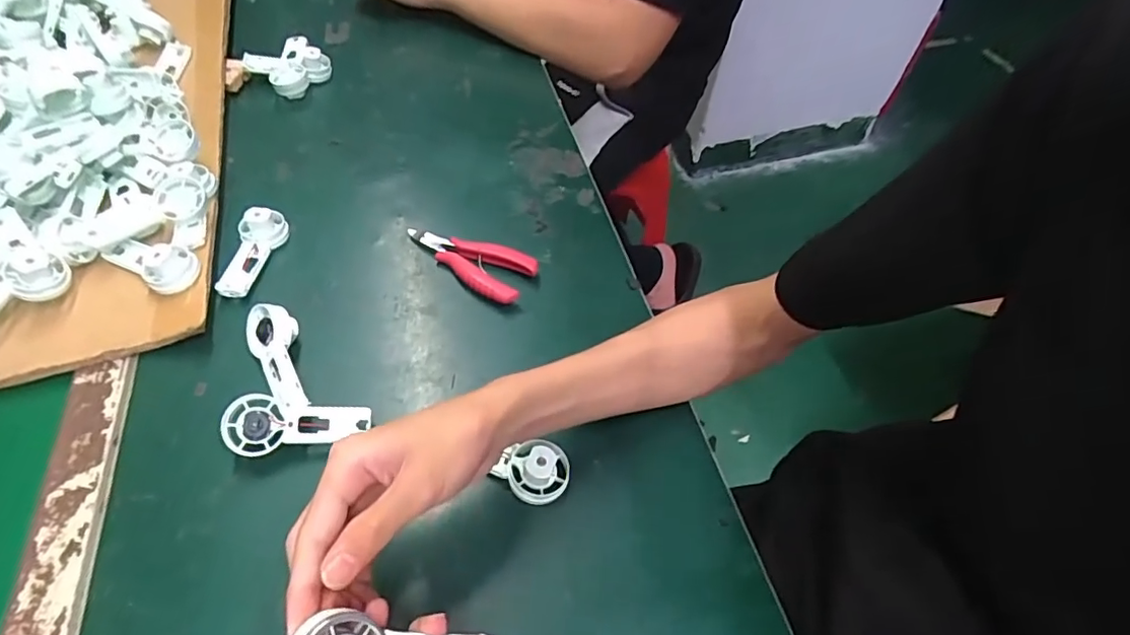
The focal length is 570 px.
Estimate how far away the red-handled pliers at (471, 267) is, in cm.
48.8
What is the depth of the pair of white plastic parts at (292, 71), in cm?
65.5
